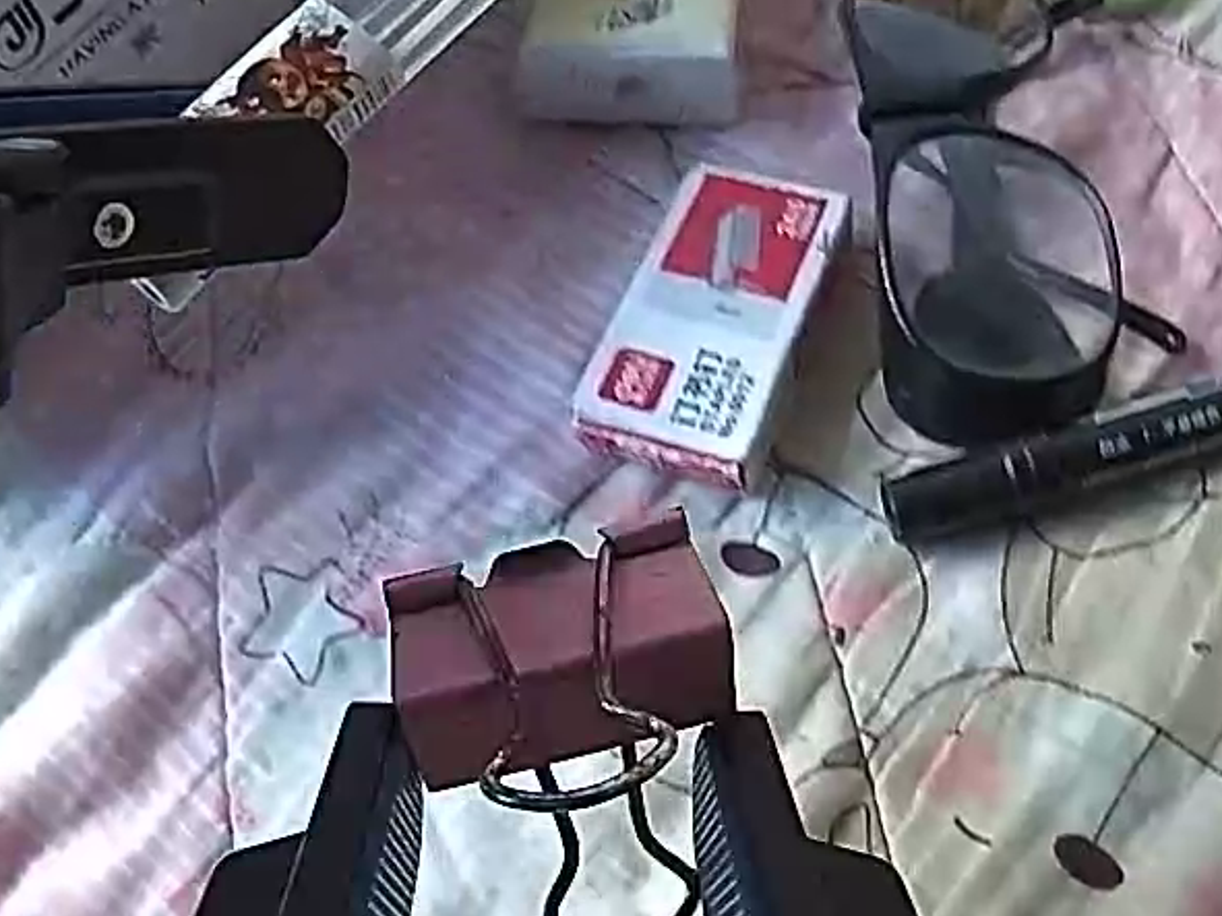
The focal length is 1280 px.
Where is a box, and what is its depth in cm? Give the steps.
Position in the image: (695, 352)
Edge pixels: (627, 286), (792, 347)
Size in the image = √((792 − 627)² + (347 − 286)²) = 176 px
Real size ≈ 3.7 cm
Distance = focal length × real size / size in the image = 1280 × 3.7 / 176 = 26.9 cm
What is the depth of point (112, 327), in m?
0.312
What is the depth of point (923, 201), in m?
0.259
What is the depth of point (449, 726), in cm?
11.7
